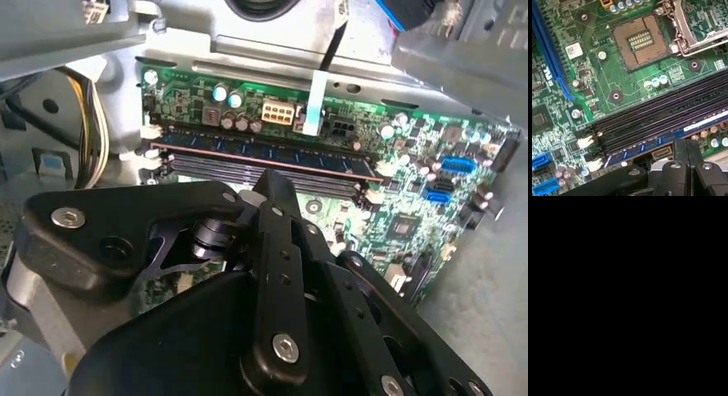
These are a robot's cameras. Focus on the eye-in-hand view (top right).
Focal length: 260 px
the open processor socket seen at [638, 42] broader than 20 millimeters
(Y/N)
Y
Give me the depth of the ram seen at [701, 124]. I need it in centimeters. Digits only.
20.4
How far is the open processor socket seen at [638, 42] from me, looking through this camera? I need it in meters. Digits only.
0.228
